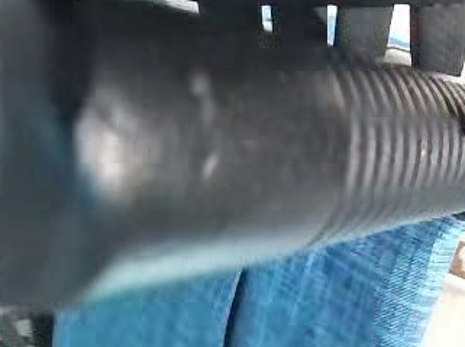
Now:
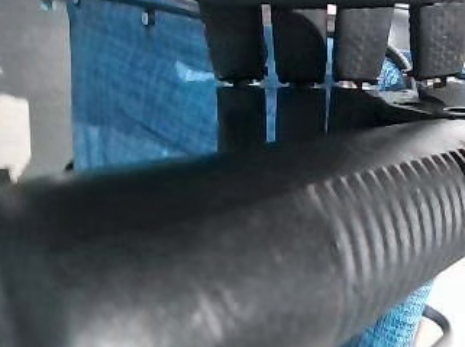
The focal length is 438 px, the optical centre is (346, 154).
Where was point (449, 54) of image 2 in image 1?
on the gripper
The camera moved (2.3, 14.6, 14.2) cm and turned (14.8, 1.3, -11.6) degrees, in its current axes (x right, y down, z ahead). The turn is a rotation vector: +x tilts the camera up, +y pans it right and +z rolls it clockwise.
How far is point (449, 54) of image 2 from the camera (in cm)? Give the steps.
Match in image 1: it moves with the camera, so can't triangulate
Estimated depth ~ 13.0 cm
